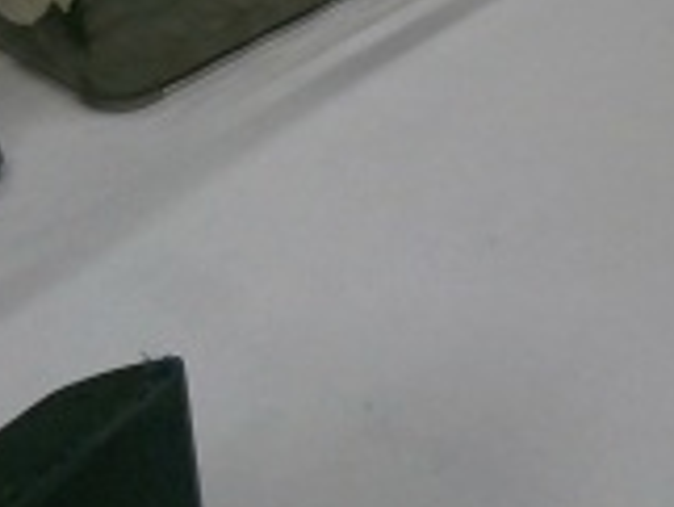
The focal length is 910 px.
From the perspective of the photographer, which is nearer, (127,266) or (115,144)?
(127,266)

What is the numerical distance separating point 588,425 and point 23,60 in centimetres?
16.4

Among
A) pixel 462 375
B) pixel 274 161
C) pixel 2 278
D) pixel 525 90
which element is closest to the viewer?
pixel 462 375

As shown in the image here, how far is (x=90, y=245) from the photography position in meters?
0.198

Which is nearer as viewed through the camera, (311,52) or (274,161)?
(274,161)

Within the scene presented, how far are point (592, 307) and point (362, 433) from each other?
0.181 feet

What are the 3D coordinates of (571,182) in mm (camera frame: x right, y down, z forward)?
(55, -17, 210)

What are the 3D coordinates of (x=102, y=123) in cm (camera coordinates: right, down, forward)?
(-5.1, -2.9, 22.9)

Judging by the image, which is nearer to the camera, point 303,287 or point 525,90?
point 303,287

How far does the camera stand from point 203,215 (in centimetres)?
20.4

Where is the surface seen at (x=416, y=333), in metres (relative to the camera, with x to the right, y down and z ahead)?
(0.016, 0.015, 0.177)

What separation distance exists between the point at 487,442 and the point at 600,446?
0.80 inches

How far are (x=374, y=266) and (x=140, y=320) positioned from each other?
46 mm

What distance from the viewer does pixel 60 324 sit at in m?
0.182

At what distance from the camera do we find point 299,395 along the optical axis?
166mm

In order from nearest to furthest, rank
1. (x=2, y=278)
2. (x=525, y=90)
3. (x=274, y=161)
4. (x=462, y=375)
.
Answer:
(x=462, y=375), (x=2, y=278), (x=274, y=161), (x=525, y=90)

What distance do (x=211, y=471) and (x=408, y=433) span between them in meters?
0.033

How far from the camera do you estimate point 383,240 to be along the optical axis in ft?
0.646

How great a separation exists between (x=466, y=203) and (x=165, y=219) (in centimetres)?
6.4

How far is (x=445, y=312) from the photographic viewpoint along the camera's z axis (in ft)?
0.593

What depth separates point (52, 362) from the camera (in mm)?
175

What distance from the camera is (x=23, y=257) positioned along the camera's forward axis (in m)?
0.196

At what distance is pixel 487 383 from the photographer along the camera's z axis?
6.55 inches
